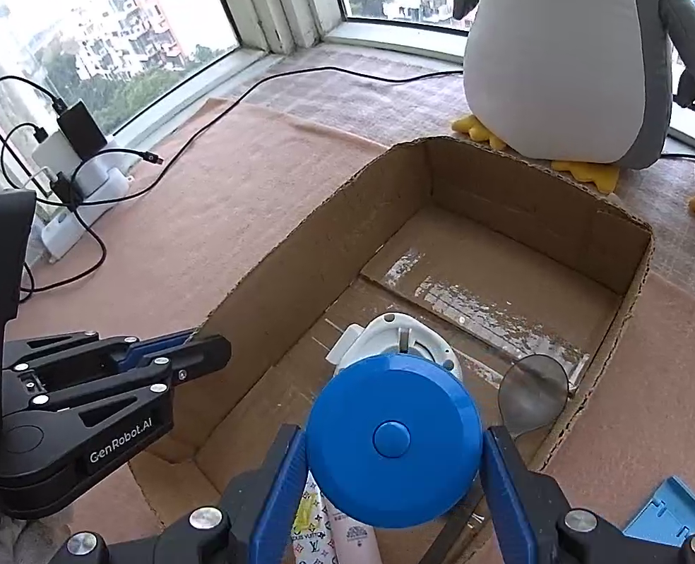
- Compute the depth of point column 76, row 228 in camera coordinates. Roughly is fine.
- 43 cm.
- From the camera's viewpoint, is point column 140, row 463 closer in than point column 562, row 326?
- Yes.
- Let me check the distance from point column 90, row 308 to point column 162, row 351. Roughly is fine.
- 22 cm.
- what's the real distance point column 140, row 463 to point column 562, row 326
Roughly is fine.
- 24 cm.
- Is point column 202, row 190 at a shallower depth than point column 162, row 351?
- No.
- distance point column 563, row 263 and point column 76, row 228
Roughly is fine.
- 48 cm.
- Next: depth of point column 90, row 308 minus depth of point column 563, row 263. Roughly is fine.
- 11 cm.
